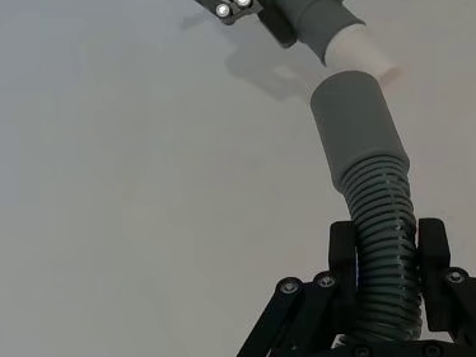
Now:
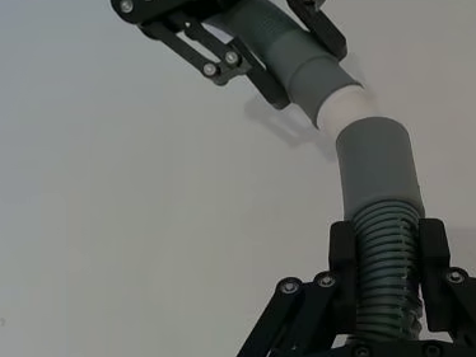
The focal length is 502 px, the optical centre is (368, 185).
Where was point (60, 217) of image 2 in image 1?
[31, 168]
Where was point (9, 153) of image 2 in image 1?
out of view
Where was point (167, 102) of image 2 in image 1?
[142, 58]
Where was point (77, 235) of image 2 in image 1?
[49, 186]
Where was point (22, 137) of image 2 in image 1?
out of view
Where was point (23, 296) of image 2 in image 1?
out of view
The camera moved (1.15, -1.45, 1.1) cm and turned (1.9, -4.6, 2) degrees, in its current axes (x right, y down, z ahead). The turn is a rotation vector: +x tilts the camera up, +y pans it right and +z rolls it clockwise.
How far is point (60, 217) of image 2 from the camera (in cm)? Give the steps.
Same point in image 1: (31, 168)
Lens distortion: too large to triangulate
Depth ≈ 33.7 cm
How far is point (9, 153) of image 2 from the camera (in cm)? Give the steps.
Same point in image 1: out of view, so can't triangulate
Depth ≈ 37.8 cm
